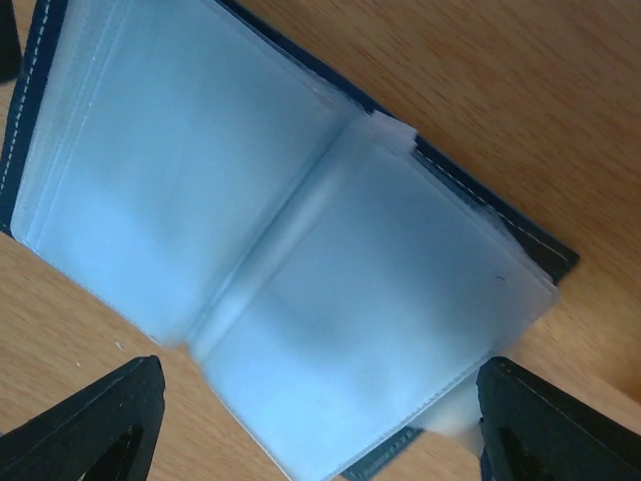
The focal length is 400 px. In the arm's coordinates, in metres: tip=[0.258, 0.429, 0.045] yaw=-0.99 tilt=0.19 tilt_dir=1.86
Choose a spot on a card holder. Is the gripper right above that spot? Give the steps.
Card holder: at (205, 175)
Where the gripper would land: (328, 347)
Error right in the image ≈ -0.034 m
Error up in the image ≈ 0.044 m
Image right, in the arm's axes = (cos(yaw), sin(yaw)) = (cos(-0.99), sin(-0.99)) = (0.549, -0.836)
Image up, in the arm's axes = (-sin(yaw), cos(yaw)) = (0.836, 0.549)
Move = error right * image right + error up * image up = -0.034 * (0.549, -0.836) + 0.044 * (0.836, 0.549) = (0.018, 0.053) m
Target = tip + move = (0.258, 0.429) + (0.018, 0.053) = (0.276, 0.482) m
Distance to move = sqrt(0.018^2 + 0.053^2) = 0.056 m
Lined up (within 0.02 m)? 0.056 >= 0.02, so no
